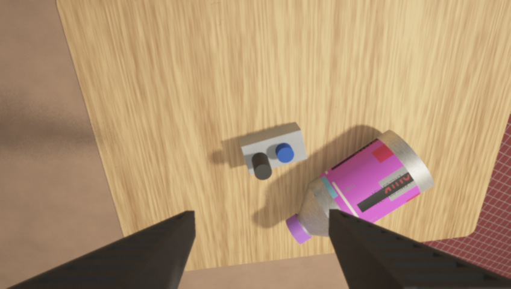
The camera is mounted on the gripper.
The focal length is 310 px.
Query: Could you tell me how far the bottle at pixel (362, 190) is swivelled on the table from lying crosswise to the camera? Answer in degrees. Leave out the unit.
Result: 36
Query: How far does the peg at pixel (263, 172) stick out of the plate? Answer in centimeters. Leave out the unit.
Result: 3
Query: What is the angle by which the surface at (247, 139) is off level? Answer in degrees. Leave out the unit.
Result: 90
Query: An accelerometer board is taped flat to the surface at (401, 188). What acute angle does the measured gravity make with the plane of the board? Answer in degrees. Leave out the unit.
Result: 84
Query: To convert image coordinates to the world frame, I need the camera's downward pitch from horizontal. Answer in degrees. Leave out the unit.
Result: 65
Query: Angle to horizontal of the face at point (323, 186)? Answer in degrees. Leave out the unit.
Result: 79
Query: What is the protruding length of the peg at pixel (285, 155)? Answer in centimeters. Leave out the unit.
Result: 1
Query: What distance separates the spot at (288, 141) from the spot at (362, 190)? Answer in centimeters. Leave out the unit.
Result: 8
